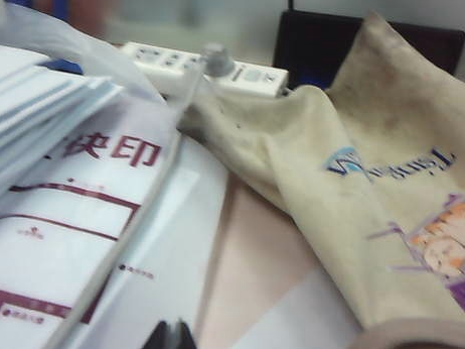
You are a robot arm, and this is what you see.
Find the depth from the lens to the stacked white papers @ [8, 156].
The camera is separated from the stacked white papers @ [8, 156] by 0.30 metres.
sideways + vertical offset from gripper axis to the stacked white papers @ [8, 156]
Aligning the claw with the stacked white papers @ [8, 156] in the gripper's frame takes 0.13 metres to the left and 0.07 metres down.
